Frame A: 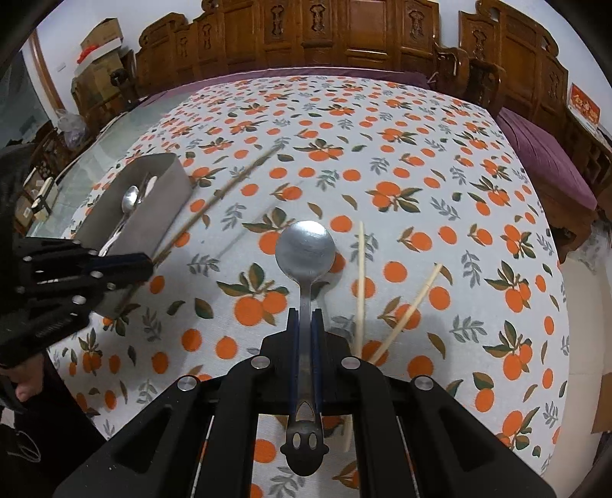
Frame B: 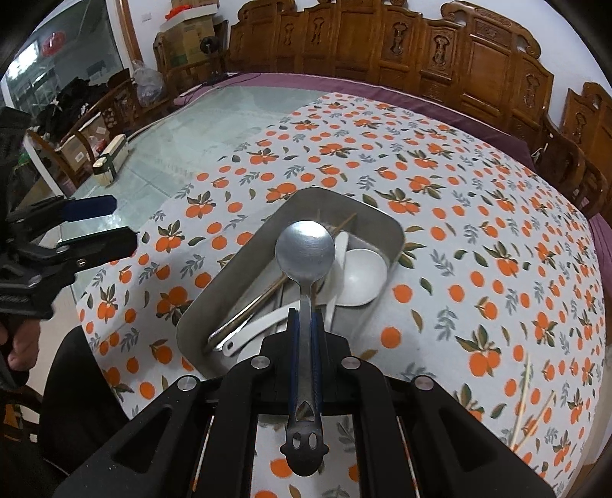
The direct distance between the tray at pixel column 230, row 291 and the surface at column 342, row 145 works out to 13 inches.
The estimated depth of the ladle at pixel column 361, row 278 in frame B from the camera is 9 inches.
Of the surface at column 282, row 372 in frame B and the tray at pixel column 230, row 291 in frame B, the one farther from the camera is the tray at pixel column 230, row 291 in frame B.
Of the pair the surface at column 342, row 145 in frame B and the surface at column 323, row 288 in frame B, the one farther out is the surface at column 342, row 145 in frame B.
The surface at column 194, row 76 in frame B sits 46 inches from the camera.
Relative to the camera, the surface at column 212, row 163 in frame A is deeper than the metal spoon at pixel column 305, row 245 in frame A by 6 inches.
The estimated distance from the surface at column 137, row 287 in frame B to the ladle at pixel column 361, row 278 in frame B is 11 inches.
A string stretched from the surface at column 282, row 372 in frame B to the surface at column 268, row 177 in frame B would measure 13 inches.
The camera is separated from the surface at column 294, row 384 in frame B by 3 inches.
